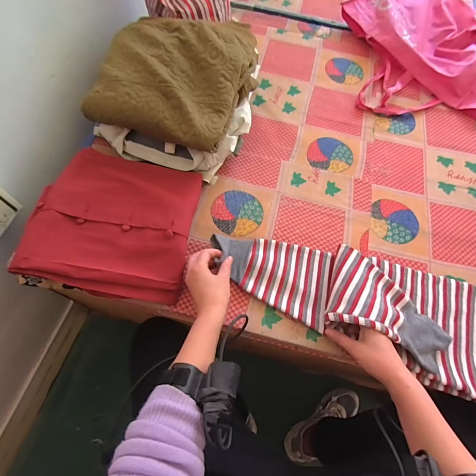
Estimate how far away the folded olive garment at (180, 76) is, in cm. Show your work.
Edges: (90, 89), (255, 88)
Actual span: about 35.1 cm
Apparent span = sqrt((255 - 90)^2 + (89 - 88)^2) = 165 px
Focal length: about 290 px
Distance = focal length * actual span / apparent span = 290 * 35.1 / 165 = 61.7 cm
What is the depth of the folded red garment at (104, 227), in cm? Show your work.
Edges: (27, 220), (186, 259)
Actual span: about 30.9 cm
Apparent span = sqrt((186 - 27)^2 + (259 - 220)^2) = 164 px
Distance = focal length * actual span / apparent span = 290 * 30.9 / 164 = 54.6 cm
